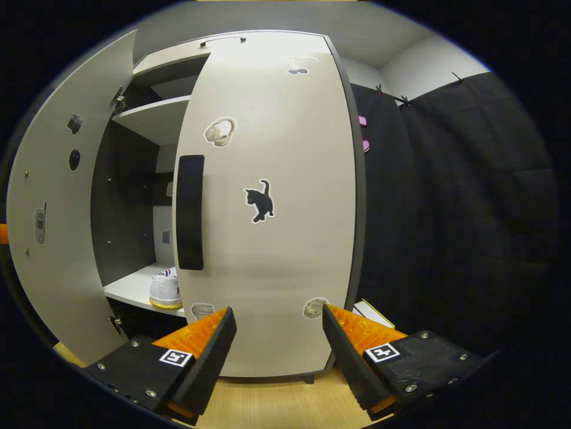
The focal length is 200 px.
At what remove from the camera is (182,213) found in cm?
18.1

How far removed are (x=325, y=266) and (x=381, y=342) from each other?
0.180 meters

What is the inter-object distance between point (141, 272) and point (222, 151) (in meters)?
0.466

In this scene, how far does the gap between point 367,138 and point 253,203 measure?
0.727 meters

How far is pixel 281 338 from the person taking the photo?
24.5 cm

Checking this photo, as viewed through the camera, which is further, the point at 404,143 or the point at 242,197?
the point at 404,143

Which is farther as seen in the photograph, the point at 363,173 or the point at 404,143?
the point at 404,143

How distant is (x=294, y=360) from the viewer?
25.1cm

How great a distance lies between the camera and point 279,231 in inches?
9.36

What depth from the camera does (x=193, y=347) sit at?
0.071 meters

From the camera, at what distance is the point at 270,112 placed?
0.230 metres

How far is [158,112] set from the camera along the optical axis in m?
0.298

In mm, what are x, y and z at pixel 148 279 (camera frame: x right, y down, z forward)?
(-347, 188, 362)

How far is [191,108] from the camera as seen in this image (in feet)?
0.684

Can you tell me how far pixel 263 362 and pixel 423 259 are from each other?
805mm

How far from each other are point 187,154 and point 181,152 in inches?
0.41

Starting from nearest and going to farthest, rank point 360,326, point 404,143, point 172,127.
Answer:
point 360,326 → point 172,127 → point 404,143

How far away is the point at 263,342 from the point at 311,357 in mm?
112

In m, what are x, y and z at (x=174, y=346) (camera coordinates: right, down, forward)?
(-0.061, 0.084, 0.067)

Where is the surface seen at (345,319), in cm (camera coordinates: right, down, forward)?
(4.4, 8.3, 11.0)

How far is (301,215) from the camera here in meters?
0.242

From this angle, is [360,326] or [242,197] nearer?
[360,326]

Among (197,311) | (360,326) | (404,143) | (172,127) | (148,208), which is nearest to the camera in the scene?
(360,326)
